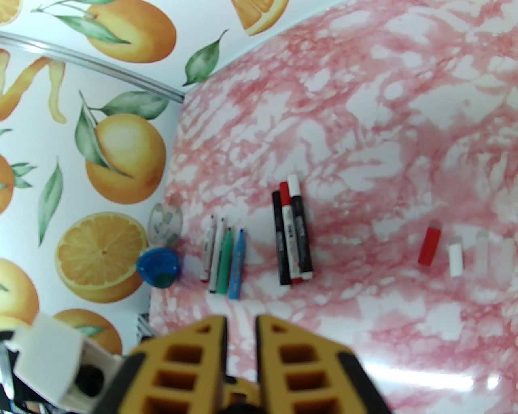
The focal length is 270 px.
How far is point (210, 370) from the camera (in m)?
0.055
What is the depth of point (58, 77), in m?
0.597
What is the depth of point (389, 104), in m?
0.286
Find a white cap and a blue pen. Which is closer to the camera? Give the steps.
White cap: at (294, 186), depth ~ 37.0 cm
Blue pen: at (238, 258), depth ~ 42.7 cm
Comparison: 37.0 < 42.7
Answer: white cap
